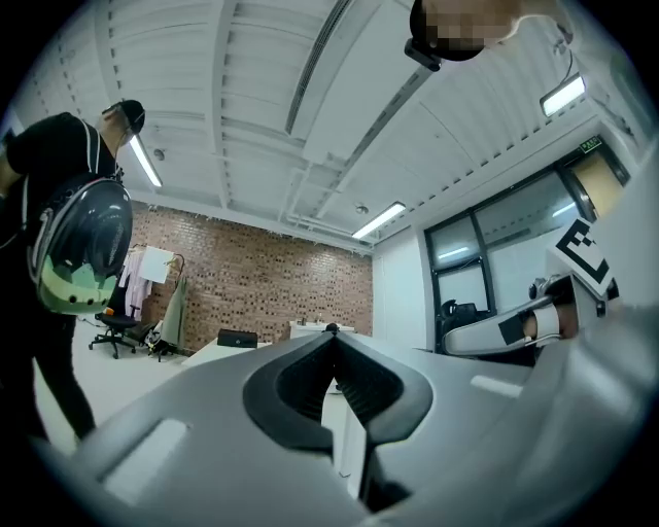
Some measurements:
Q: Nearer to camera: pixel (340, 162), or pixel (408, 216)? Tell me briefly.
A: Comparing how far pixel (340, 162) and pixel (408, 216) are from the camera, the nearer is pixel (340, 162).
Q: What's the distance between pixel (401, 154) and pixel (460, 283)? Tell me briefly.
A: Straight-line distance, pixel (401, 154) to pixel (460, 283): 2.13 meters.
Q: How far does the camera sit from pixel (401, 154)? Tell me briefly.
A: In this image, the depth of pixel (401, 154) is roughly 1.66 meters.
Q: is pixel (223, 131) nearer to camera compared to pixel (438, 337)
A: yes
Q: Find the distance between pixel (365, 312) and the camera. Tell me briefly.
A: Pixel (365, 312) appears at a camera distance of 3.27 meters.
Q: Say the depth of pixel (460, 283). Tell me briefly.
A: In camera coordinates, pixel (460, 283) has a depth of 2.04 meters.
